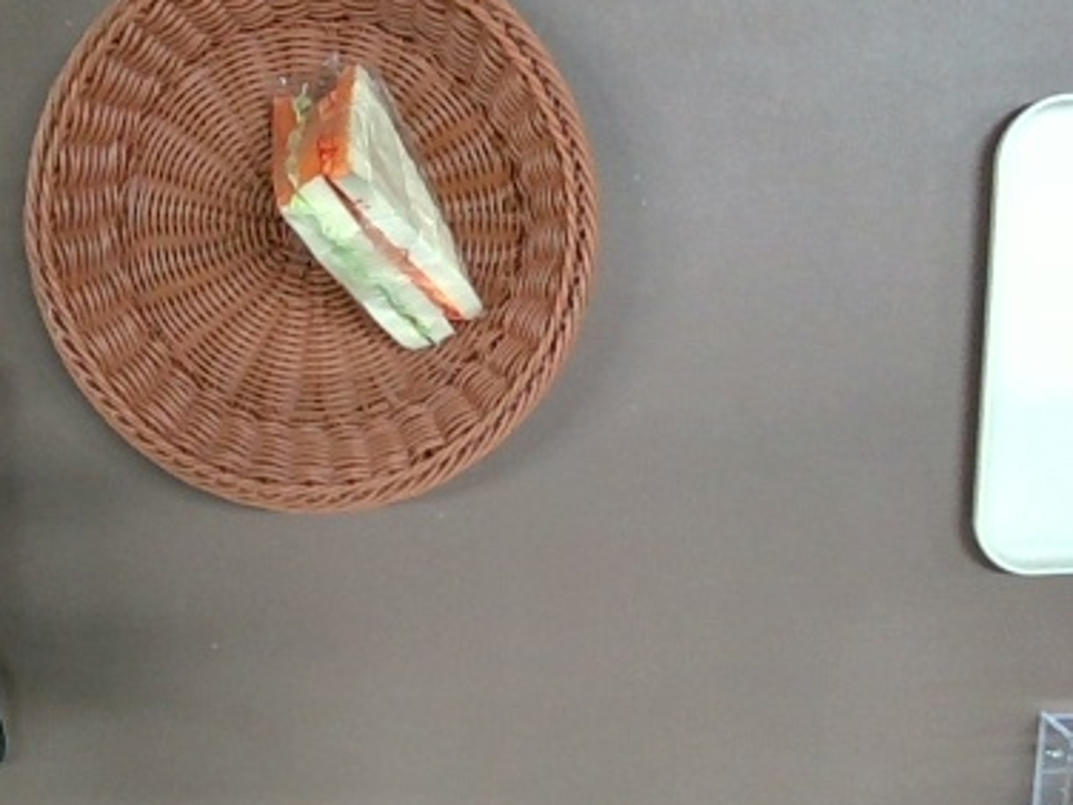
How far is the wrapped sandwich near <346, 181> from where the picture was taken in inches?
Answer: 18.8 inches
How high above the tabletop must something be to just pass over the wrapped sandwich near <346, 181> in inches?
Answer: 5.3 inches
